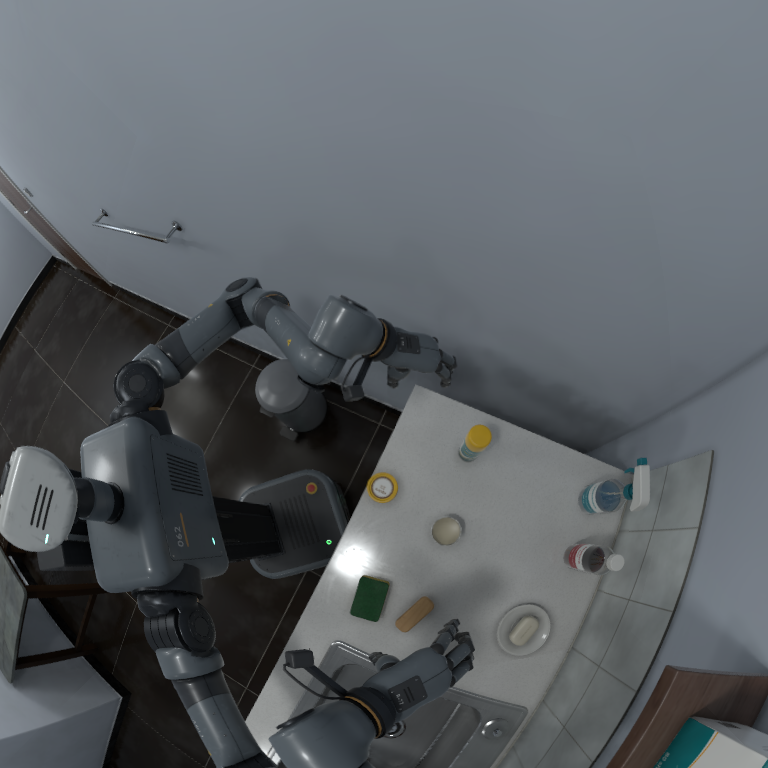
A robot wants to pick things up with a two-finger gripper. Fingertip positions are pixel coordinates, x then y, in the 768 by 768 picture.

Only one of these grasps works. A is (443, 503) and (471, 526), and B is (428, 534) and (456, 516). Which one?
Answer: B

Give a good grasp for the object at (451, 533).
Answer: [[439, 548], [452, 513]]

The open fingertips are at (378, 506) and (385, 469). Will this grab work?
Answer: Yes

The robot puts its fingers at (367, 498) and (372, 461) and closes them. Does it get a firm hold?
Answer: No

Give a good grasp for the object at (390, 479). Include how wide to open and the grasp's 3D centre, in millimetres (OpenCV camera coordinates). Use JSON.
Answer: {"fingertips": [[379, 469], [386, 506]], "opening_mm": 86, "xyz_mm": [-2, 235, 805]}

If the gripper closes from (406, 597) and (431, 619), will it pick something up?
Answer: Yes

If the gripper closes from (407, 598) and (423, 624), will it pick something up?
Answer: Yes

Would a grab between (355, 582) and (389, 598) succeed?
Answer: Yes

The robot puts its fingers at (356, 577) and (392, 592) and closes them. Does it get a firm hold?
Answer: Yes

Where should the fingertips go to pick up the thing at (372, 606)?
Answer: [[352, 591], [389, 602]]

